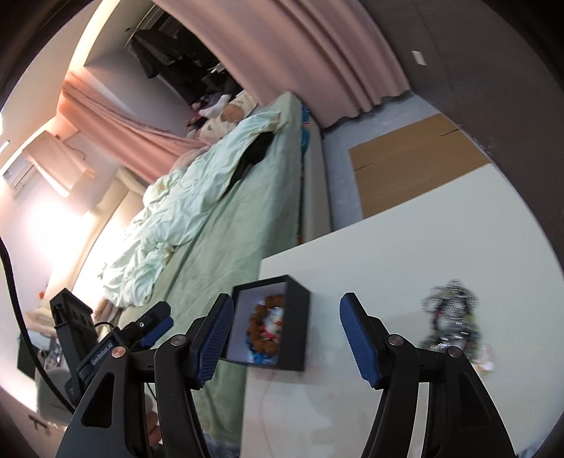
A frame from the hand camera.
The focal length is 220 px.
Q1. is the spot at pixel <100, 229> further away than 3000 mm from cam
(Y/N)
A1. N

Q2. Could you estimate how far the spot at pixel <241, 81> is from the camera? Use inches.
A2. approx. 48.3 in

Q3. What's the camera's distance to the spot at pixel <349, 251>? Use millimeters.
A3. approx. 300 mm

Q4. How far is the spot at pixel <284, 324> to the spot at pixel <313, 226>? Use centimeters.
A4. approx. 48.3 cm

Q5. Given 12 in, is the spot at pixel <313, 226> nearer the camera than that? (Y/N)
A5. N

